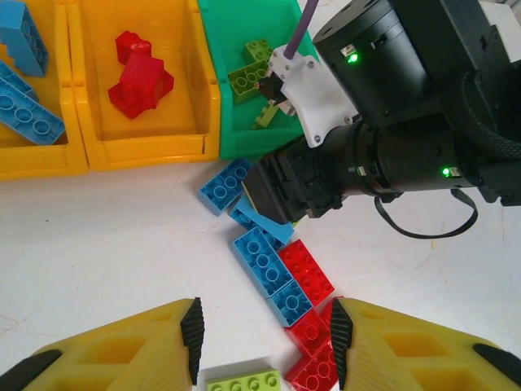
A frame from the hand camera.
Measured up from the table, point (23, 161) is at 4 cm.
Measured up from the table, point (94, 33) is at 3 cm.
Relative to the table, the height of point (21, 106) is 3 cm.
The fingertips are 23 cm off the table.
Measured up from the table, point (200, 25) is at 8 cm.
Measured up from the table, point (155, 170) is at 0 cm.
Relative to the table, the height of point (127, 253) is 0 cm.
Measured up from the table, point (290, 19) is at 7 cm.
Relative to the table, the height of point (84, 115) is 7 cm.
